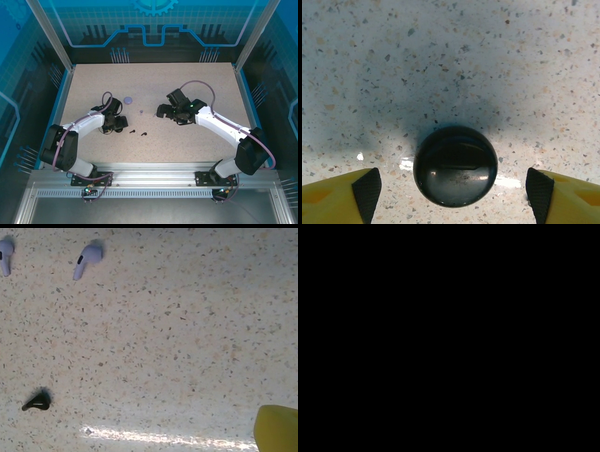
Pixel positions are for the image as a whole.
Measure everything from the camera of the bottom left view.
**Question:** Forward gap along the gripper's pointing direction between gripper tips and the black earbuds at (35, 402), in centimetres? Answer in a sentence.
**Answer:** Along where the gripper points, the separation between its tips and the black earbuds at (35, 402) is 12.5 centimetres.

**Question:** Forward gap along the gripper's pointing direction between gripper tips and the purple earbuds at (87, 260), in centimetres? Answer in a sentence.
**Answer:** Along where the gripper points, the separation between its tips and the purple earbuds at (87, 260) is 15.3 centimetres.

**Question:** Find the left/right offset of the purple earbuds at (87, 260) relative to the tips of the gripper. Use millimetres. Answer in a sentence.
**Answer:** Measured left/right from the fingertips, the purple earbuds at (87, 260) sits 21 millimetres to the left.

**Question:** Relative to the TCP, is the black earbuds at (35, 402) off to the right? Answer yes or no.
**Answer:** no

